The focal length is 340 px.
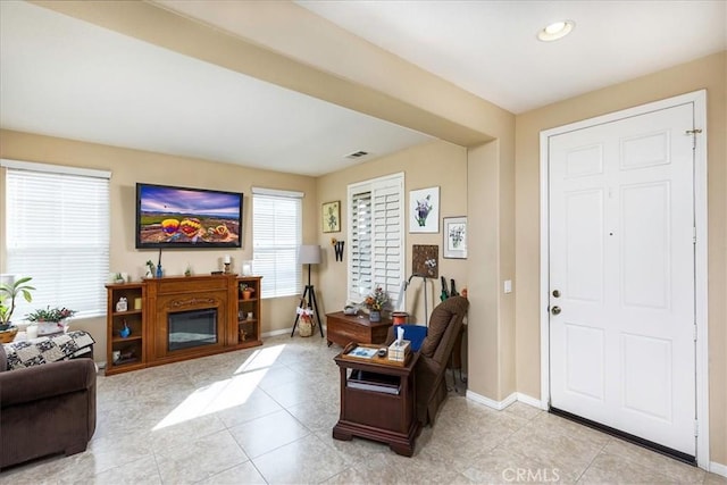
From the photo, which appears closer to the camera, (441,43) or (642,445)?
(441,43)

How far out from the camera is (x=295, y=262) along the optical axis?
585 cm

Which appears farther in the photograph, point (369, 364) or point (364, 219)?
point (364, 219)

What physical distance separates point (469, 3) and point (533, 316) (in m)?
2.47

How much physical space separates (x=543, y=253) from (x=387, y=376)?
66.2 inches

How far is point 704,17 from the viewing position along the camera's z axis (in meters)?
1.81

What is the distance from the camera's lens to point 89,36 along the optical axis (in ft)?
6.63

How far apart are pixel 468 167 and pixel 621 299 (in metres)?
1.61

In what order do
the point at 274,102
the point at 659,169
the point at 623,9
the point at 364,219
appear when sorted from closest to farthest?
the point at 623,9, the point at 659,169, the point at 274,102, the point at 364,219

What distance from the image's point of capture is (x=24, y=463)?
7.42 ft

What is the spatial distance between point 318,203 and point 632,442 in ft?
16.2

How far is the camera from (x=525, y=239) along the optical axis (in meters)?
3.06

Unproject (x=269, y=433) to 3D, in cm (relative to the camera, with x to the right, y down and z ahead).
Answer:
(-72, 147, 262)

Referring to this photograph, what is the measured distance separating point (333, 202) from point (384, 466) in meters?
4.03

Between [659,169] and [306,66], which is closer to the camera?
[306,66]

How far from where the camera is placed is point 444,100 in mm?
2500

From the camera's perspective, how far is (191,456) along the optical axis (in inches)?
92.3

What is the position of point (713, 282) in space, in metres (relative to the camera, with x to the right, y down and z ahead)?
(2.21, 0.25, 2.15)

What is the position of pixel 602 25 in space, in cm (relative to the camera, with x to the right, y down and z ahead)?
(132, -120, 188)

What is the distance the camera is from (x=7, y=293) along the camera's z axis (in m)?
3.45

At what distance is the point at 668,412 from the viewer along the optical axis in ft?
7.66

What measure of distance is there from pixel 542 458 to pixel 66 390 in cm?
324

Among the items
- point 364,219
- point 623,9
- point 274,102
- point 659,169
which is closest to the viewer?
point 623,9
